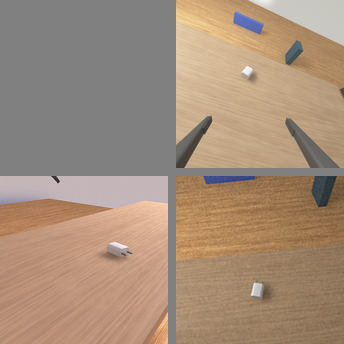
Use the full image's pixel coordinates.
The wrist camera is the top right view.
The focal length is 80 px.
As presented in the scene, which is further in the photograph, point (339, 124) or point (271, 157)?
point (339, 124)

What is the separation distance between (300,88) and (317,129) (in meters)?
0.187

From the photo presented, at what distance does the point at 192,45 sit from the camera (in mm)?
342

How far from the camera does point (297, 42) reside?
1789mm

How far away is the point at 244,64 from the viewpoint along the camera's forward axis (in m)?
0.404

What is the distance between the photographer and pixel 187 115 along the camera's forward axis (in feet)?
0.698

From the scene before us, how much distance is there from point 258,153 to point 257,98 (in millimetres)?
166

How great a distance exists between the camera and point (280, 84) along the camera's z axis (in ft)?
1.394

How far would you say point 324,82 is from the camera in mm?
589

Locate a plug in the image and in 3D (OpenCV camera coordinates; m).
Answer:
(247,72), at (-0.055, -0.049, 0.351)

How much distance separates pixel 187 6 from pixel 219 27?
0.938 metres

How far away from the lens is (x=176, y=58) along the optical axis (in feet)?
0.920

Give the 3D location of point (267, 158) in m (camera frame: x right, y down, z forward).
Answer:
(0.018, 0.211, 0.243)

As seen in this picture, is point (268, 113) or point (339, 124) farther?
point (339, 124)

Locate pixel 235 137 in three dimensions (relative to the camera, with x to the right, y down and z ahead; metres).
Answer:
(-0.071, 0.155, 0.235)

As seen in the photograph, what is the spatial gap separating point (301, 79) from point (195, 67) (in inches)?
20.82

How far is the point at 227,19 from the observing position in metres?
2.039
